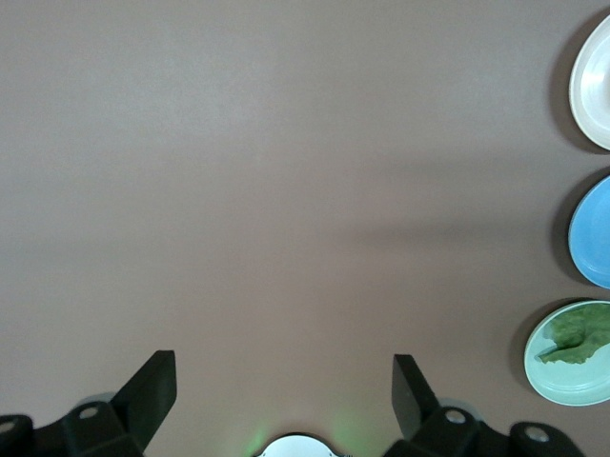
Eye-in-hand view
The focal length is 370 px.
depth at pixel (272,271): 598 millimeters
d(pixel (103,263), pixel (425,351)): 559 millimeters
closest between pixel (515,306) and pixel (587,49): pixel (587,49)
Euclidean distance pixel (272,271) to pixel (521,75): 463 millimeters
